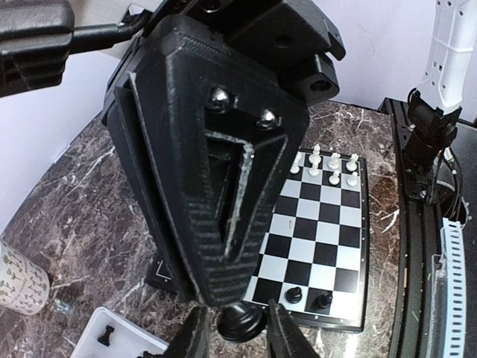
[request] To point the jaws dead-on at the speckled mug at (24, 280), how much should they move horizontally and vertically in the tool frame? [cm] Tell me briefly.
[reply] You'd move 29.4 cm to the left and 14.4 cm down.
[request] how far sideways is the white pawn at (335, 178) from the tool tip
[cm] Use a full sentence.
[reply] Seen from the wrist camera, the white pawn at (335, 178) is offset from the fingertips by 15.6 cm to the right.
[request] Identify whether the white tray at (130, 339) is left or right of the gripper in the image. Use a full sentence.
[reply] Horizontally, the white tray at (130, 339) is offset from the gripper to the left.
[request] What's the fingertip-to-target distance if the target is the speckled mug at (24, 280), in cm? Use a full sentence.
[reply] From the end effector fingertips to the speckled mug at (24, 280) it is 34.6 cm.
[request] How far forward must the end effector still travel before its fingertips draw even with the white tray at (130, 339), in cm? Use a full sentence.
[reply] Moving straight along its axis, the tool tip reaches the level of the white tray at (130, 339) after 9.5 cm.
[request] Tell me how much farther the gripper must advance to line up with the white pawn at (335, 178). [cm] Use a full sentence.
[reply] Along the gripper's pointing direction, the white pawn at (335, 178) lies ahead of the fingertips by 28.1 cm.
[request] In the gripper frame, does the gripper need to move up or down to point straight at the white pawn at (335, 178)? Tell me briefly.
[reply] The gripper should go down.
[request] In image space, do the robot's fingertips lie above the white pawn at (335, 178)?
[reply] No.
